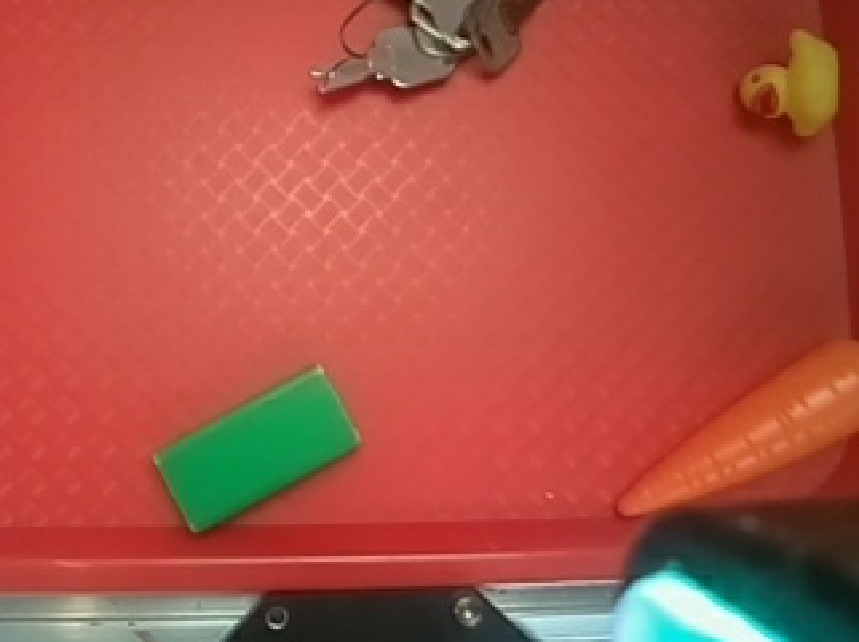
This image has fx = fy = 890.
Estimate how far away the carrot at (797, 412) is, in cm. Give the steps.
Real span ≈ 2.8 cm
Endpoints: (776, 376), (821, 452)
Span in pixels = √((821 − 776)² + (452 − 376)²) = 88 px
Depth = focal length × real span / span in pixels = 890 × 2.8 / 88 = 28.3 cm
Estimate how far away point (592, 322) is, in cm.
30.1
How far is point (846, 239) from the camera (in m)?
0.302
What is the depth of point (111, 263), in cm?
30.0
